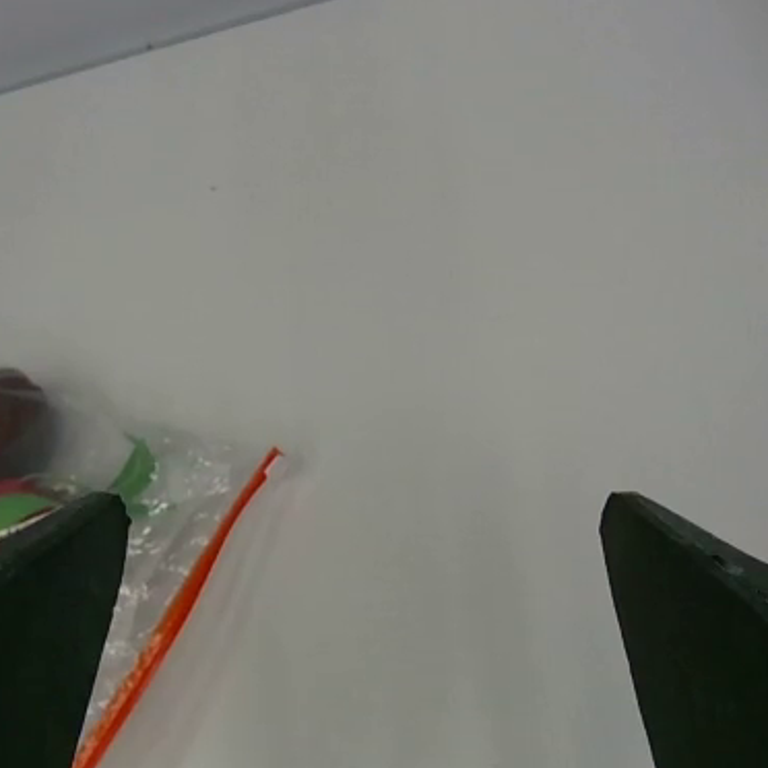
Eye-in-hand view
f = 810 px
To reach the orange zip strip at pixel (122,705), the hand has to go left.
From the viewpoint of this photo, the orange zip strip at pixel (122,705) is 16.7 inches away.
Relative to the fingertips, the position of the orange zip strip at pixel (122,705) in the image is lower.
